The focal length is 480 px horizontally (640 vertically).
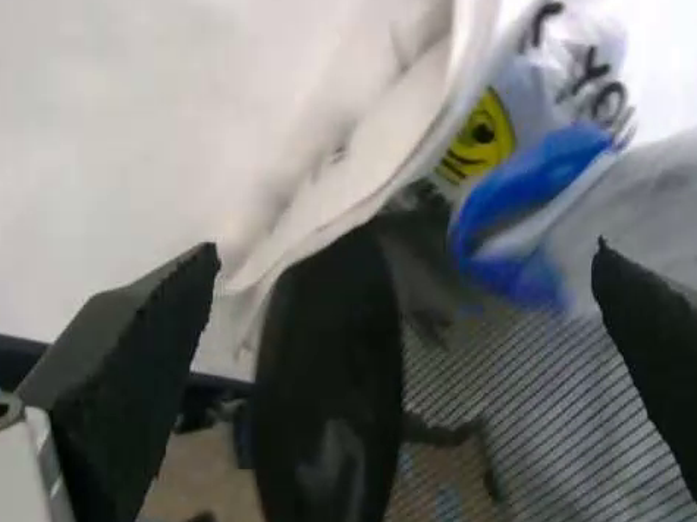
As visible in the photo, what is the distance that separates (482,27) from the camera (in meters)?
0.247

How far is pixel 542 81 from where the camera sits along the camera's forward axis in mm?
375

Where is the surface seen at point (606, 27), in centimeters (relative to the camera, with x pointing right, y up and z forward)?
(19.9, 13.5, 35.7)

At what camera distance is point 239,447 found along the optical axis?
55.3 cm

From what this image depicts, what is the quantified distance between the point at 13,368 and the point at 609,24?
51.7cm

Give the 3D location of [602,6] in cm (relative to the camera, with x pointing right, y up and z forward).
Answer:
(19.3, 14.5, 35.4)

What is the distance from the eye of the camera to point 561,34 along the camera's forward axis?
1.193 feet

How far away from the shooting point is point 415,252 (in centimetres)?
44.9

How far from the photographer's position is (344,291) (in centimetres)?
33.7

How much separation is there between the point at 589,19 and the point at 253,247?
0.304m

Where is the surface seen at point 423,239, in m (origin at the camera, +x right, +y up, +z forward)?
(0.071, 0.015, 0.442)

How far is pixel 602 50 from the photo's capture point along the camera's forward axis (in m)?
0.361

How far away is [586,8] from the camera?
0.356 meters

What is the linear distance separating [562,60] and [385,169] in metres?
0.184

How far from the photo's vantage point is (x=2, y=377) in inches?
15.50
